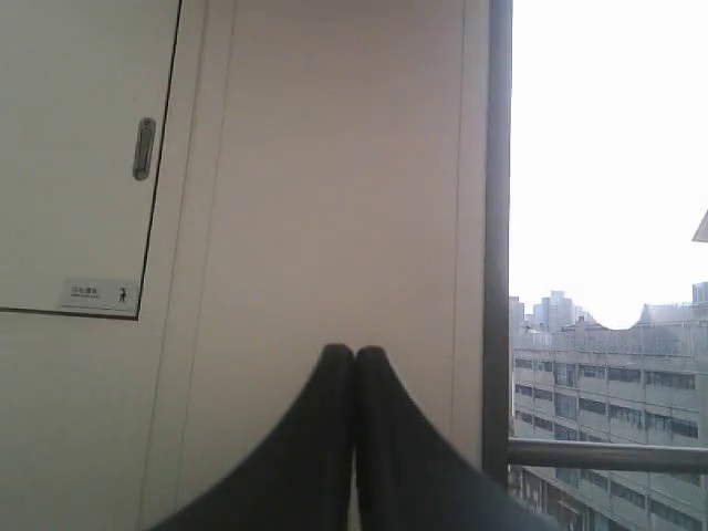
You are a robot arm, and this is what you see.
Looking at this photo, what's the depth of the spot at x=553, y=47, in inches?
=> 50.8in
Estimate depth: the spot at x=438, y=313. I need it in inches.
=> 44.3in
Depth to the railing at x=608, y=454, please. I need it in inches.
=> 46.7in
Locate a handle and estimate the distance from the camera (inches).
=> x=144, y=148, 43.7in
